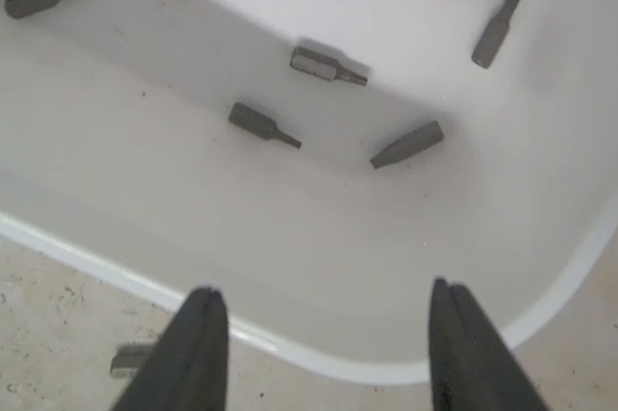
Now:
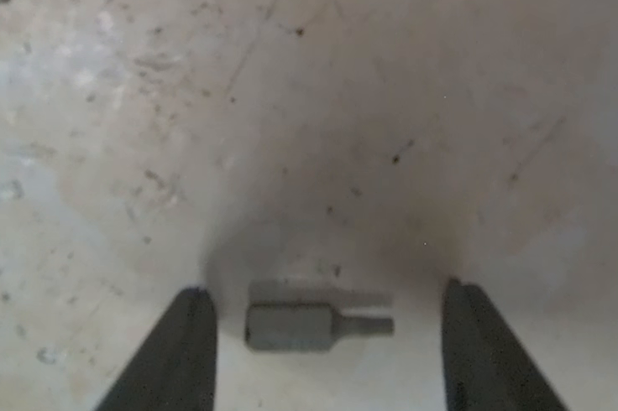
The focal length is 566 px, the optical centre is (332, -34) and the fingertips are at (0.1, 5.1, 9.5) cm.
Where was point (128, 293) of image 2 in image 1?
[55, 351]
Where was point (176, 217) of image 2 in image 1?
[80, 310]
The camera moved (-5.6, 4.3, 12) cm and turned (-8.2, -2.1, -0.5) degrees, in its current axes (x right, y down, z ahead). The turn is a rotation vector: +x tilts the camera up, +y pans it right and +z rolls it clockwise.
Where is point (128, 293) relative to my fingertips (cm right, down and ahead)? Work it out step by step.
In image 1: (55, 351)
Lens distortion: small, but non-square pixels can throw off triangulation
Estimated depth ≈ 9.7 cm
Right of the camera ≈ -3.5 cm
Down from the camera ≈ 5.2 cm
Offset = (right, down, depth) − fingertips = (-3.5, 5.2, 9.7) − (0.1, 5.1, 9.5) = (-3.6, 0.1, 0.2) cm
Would the fingertips close on that exact spot? maybe
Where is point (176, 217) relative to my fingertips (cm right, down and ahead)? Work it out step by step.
In image 1: (80, 310)
Lens distortion: small, but non-square pixels can throw off triangulation
Estimated depth ≈ 9.3 cm
Right of the camera ≈ -2.5 cm
Down from the camera ≈ 3.8 cm
Offset = (right, down, depth) − fingertips = (-2.5, 3.8, 9.3) − (0.1, 5.1, 9.5) = (-2.6, -1.3, -0.2) cm
Would the fingertips close on that exact spot? maybe
